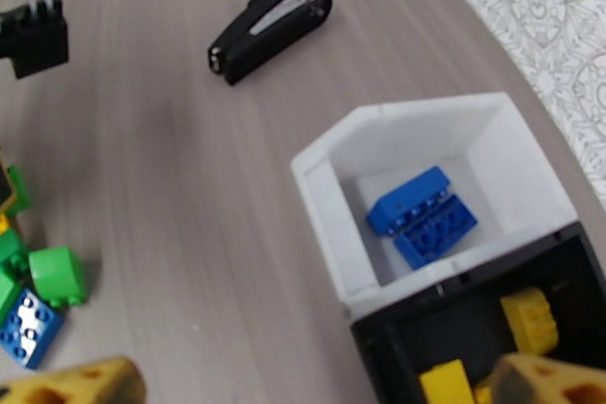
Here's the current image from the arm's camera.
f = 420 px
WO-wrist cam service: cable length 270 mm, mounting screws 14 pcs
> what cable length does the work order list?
The work order lists a cable length of 270 mm.
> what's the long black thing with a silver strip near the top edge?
It looks like a stapler.
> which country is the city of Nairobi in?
Nairobi is in Kenya.
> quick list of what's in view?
toy bricks, white bin, black bin, stapler, table, gripper tips
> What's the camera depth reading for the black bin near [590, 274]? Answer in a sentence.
The image puts the black bin near [590, 274] at a depth of 249 mm.
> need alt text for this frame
A wrist camera view of toy bricks being sorted into bins on a wood-look table.
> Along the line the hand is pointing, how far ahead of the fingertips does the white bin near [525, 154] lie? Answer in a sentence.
Projected onto the approach axis, the distance from the fingertips to the white bin near [525, 154] comes to 218 mm.
